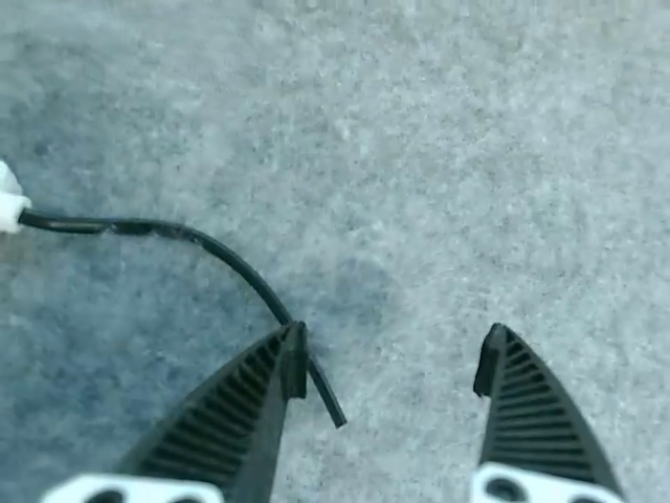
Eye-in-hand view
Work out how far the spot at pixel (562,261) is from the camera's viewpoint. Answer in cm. 17.6 cm
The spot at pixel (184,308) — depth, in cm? 15.5 cm
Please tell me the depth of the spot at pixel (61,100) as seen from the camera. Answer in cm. 17.1 cm
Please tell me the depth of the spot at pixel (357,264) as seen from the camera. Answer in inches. 6.5 in
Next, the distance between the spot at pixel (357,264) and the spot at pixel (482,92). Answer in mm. 92 mm
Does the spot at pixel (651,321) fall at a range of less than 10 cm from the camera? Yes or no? no
